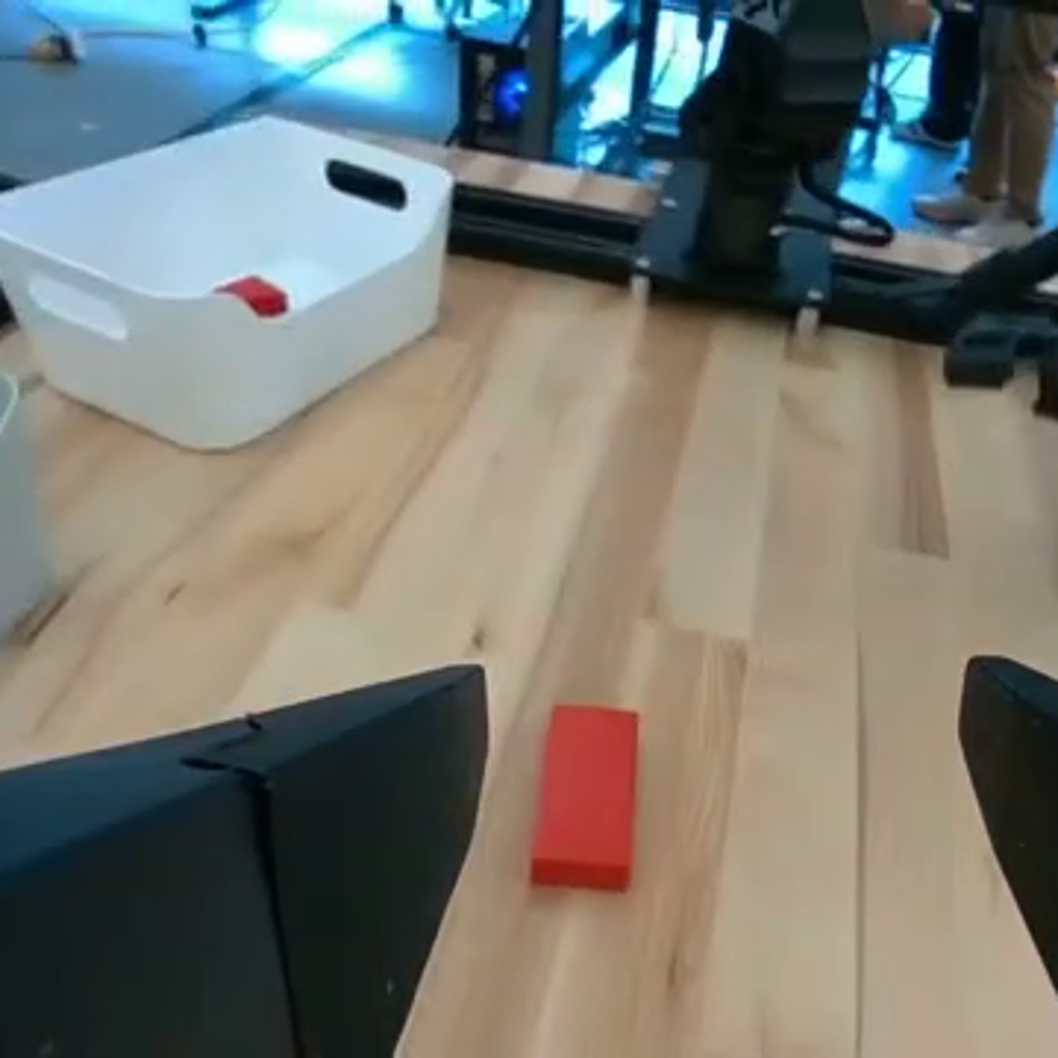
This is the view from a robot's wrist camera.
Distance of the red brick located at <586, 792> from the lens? around 0.303m
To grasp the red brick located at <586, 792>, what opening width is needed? around 0.031m
